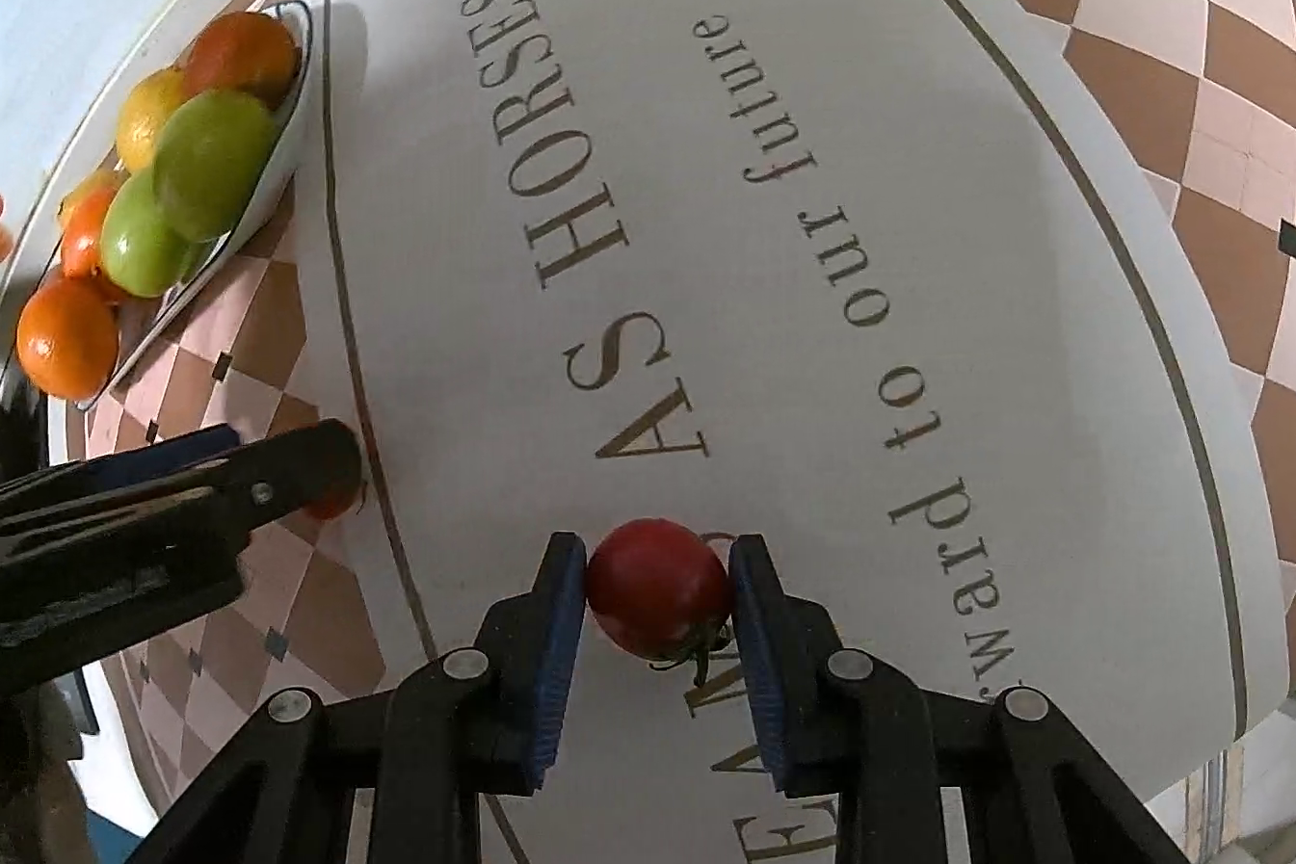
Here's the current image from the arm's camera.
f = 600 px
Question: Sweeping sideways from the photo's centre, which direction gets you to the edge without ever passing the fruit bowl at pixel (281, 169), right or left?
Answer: right

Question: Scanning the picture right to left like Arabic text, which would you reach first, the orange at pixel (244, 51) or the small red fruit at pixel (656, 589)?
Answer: the small red fruit

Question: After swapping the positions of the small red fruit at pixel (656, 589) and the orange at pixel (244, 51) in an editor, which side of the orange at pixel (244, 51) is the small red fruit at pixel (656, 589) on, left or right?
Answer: left

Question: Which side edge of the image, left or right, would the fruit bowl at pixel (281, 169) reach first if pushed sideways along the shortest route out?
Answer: left

